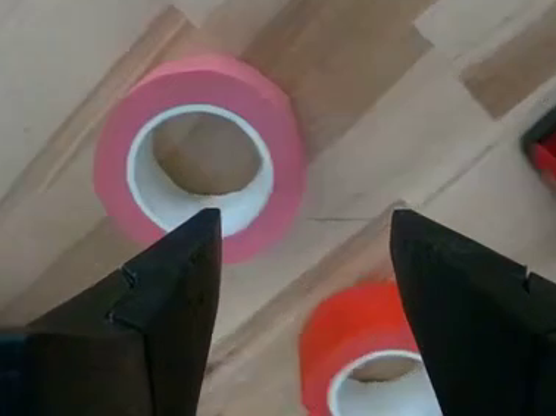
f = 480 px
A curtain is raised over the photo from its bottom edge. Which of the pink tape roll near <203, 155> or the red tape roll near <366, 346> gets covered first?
The red tape roll
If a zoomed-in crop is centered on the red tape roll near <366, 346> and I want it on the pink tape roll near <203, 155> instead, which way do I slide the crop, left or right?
Left
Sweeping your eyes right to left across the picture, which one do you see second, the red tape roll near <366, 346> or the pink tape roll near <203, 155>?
The pink tape roll
